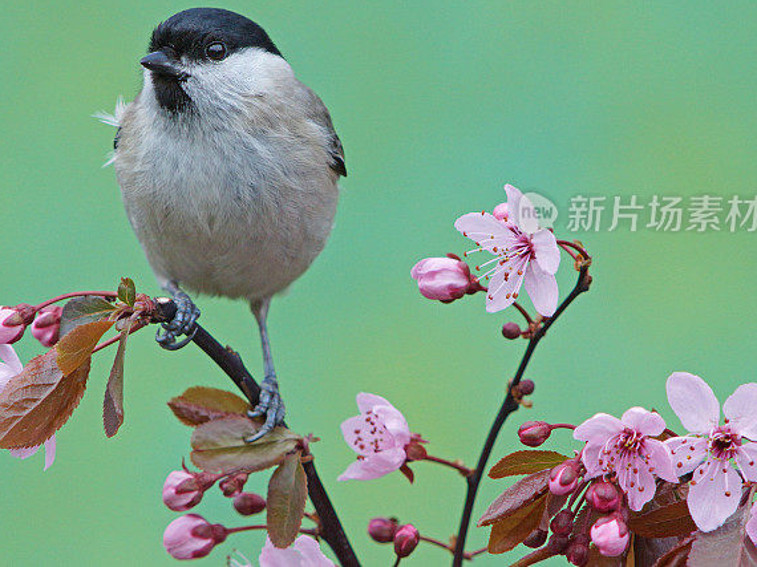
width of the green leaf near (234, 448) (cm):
1.2
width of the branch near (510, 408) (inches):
0.1
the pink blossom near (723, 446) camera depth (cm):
30.4
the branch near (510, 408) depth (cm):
32.6
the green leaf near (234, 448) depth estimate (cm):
33.1
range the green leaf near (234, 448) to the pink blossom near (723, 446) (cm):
10.1
